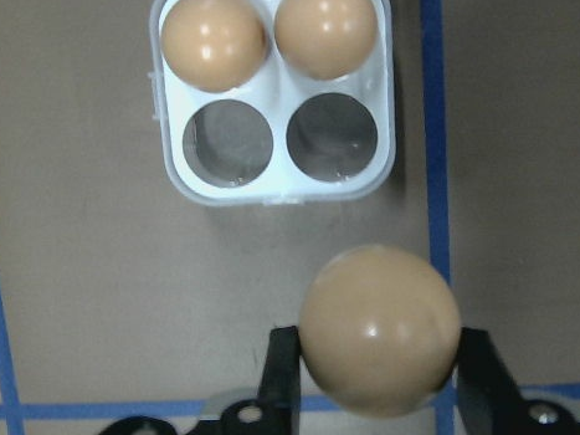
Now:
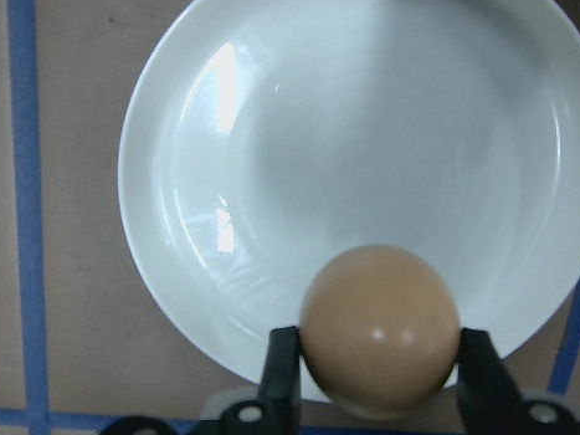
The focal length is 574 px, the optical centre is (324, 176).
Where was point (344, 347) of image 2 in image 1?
moved
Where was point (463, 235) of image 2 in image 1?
out of view
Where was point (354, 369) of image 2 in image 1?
moved
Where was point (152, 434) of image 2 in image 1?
on the gripper
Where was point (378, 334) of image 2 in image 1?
moved
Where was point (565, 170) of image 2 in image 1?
out of view
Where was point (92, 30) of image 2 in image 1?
out of view
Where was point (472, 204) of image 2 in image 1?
out of view
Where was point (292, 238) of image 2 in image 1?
out of view
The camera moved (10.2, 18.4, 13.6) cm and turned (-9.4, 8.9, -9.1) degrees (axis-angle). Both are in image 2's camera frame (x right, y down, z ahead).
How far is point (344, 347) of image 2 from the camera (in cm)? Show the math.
Same point in image 1: it moved, so can't triangulate
Depth by eye ≈ 13.7 cm
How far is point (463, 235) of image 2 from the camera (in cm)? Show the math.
Same point in image 1: out of view, so can't triangulate
Depth by eye ≈ 23.6 cm
